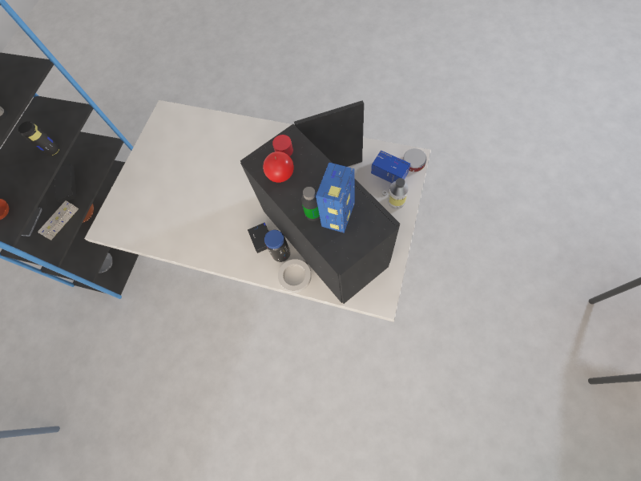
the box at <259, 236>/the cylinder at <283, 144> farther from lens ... box
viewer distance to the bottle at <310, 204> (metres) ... 0.97
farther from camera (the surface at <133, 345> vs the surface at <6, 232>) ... surface at <133, 345>
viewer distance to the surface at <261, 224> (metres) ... 1.39
